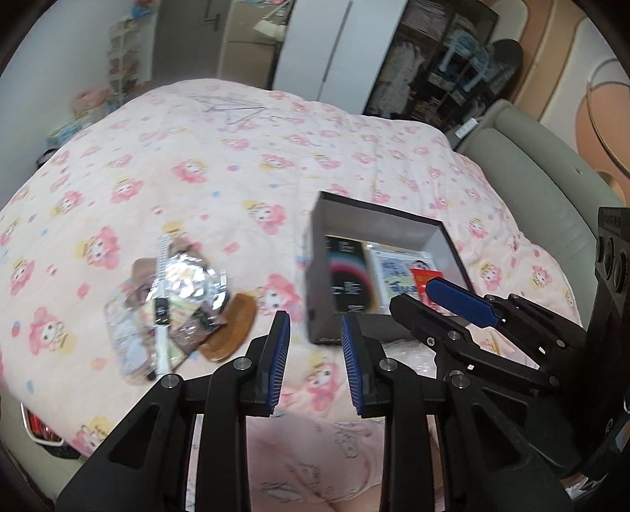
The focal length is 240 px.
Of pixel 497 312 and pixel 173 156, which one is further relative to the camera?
pixel 173 156

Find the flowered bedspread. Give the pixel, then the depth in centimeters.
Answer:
[236,166], 57.0 centimeters

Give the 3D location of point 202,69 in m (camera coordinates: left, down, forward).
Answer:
(1.102, -1.849, 1.693)

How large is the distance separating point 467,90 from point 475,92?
0.293 ft

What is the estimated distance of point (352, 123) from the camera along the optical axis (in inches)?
39.60

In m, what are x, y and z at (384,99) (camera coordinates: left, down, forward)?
(-0.594, -1.303, 1.662)

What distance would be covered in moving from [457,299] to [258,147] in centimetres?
68.1

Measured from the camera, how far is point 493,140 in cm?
100.8

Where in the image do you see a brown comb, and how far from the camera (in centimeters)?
(231,327), 32.8 centimeters

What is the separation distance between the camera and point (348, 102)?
1.69 meters

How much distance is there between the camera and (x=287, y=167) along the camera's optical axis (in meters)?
0.63

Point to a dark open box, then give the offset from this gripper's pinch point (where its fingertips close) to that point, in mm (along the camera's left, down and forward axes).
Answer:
(318, 244), offset (-8, -52, 247)

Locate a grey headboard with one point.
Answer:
(532,181)

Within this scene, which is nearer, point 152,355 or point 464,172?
point 152,355

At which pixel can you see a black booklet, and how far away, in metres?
[345,276], 0.400 metres

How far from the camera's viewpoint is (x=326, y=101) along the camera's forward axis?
169.7 cm

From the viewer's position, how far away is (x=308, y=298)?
386 mm

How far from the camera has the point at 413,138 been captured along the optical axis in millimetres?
1035

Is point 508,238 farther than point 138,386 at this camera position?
Yes

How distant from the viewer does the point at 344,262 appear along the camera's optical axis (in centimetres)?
41.9

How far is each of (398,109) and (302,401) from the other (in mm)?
2158

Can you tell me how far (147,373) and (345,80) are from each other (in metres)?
2.07
